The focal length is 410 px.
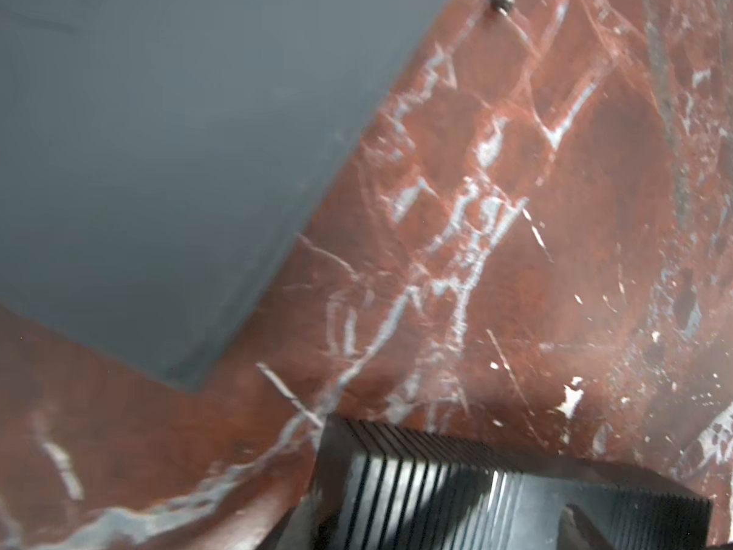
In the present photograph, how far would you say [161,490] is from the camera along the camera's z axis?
0.107 metres

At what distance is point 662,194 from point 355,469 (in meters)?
0.162

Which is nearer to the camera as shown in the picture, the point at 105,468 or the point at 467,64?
the point at 105,468

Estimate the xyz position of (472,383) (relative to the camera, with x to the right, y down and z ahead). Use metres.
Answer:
(0.036, 0.034, 0.131)

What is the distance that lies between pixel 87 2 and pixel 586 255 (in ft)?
0.495

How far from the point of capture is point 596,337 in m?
0.146

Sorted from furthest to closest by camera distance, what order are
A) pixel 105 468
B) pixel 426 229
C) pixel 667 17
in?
pixel 667 17 → pixel 426 229 → pixel 105 468

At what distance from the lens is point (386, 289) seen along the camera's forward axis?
0.405 ft

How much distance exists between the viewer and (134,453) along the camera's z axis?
0.106 meters

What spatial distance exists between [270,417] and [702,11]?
0.769 ft

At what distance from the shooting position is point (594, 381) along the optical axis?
14.6 cm

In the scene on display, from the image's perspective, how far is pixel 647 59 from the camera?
0.155 m

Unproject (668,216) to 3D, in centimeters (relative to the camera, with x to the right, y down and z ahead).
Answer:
(13.1, -2.4, 15.9)

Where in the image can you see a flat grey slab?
[75,121]

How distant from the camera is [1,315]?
101 millimetres

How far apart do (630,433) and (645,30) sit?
0.511 feet

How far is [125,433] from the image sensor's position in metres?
0.105

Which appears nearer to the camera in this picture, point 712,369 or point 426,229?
point 426,229
